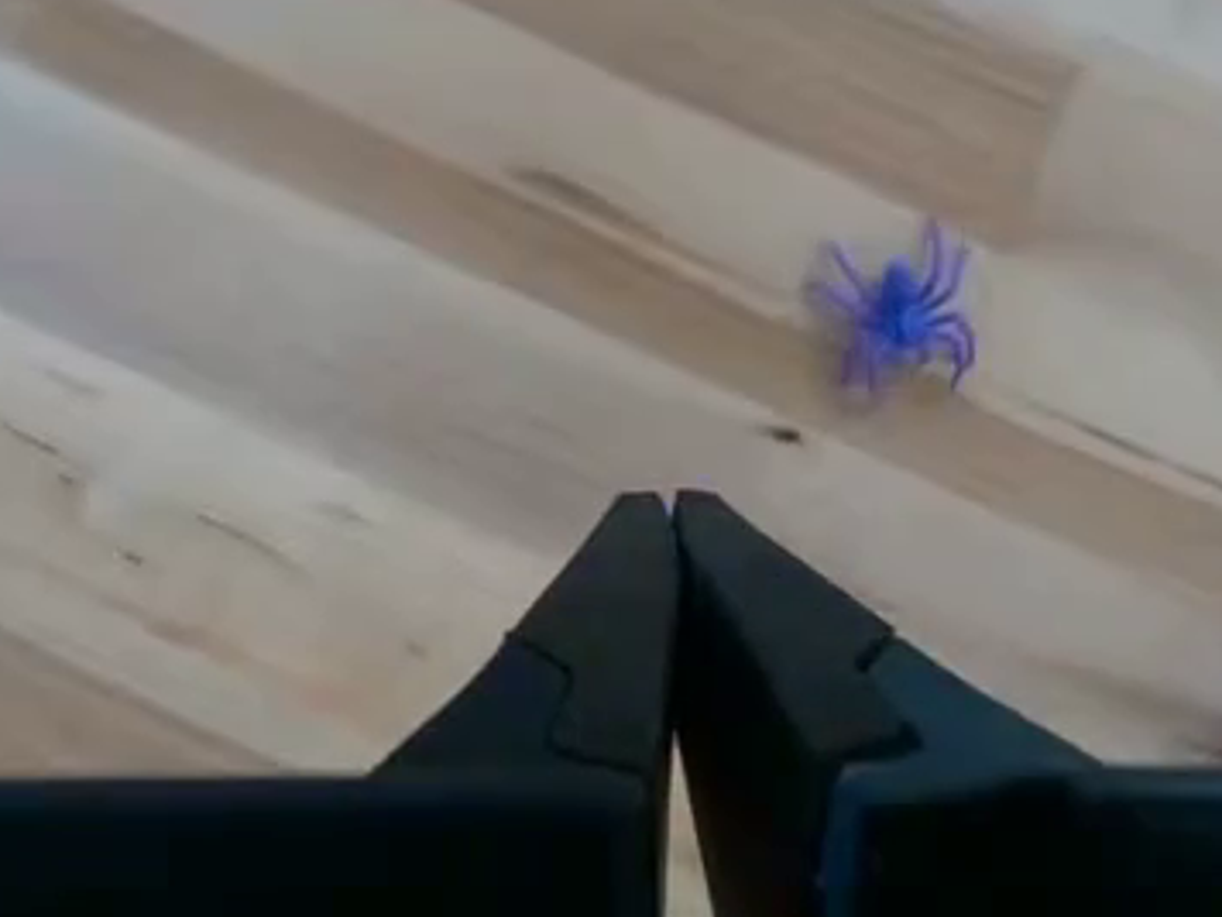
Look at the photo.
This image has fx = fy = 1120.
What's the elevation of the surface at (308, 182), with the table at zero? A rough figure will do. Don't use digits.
zero millimetres
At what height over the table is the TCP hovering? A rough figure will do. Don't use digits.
one hundred one millimetres
